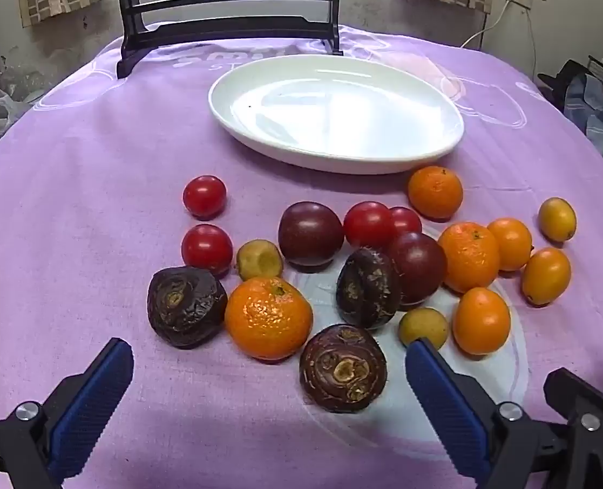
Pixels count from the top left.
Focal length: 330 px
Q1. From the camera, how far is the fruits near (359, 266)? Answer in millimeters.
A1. about 169 millimeters

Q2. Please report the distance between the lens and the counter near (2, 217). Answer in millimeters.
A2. about 209 millimeters

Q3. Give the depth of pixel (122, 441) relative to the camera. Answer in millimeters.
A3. about 125 millimeters

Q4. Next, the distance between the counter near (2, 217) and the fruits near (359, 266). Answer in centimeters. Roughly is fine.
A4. about 30 centimeters

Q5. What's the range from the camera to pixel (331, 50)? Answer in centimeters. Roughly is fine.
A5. about 45 centimeters

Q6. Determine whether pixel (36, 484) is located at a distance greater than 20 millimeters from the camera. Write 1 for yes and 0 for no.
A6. 1

